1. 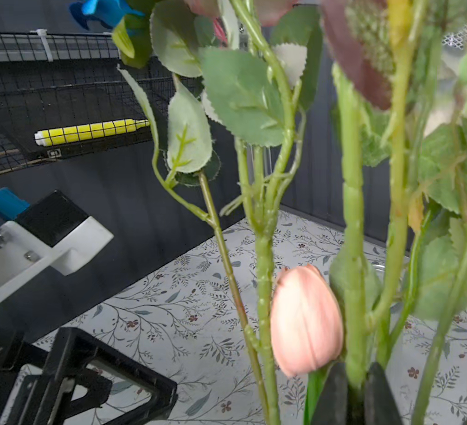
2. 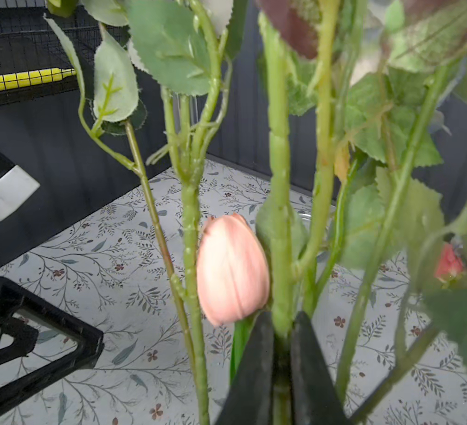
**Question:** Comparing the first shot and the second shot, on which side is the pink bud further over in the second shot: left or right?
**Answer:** Left

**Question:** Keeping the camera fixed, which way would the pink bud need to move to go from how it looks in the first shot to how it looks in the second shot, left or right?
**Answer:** Left

